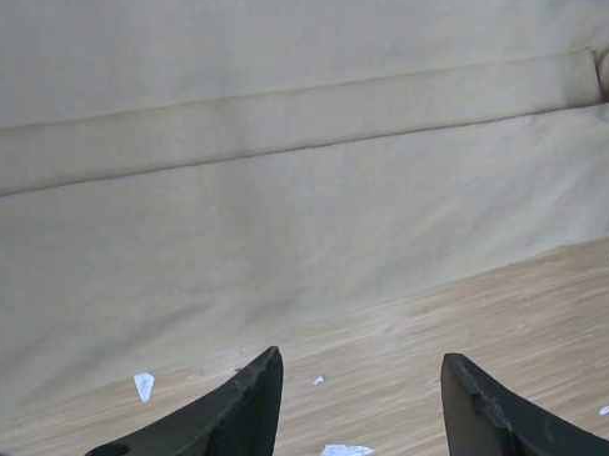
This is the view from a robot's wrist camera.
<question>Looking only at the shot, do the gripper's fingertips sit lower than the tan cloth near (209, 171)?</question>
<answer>yes</answer>
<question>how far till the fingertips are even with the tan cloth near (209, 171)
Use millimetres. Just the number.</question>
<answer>116</answer>
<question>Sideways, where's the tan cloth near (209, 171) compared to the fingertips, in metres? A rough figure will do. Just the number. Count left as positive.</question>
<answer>0.08</answer>
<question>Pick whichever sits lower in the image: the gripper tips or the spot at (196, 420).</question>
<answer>the spot at (196, 420)</answer>
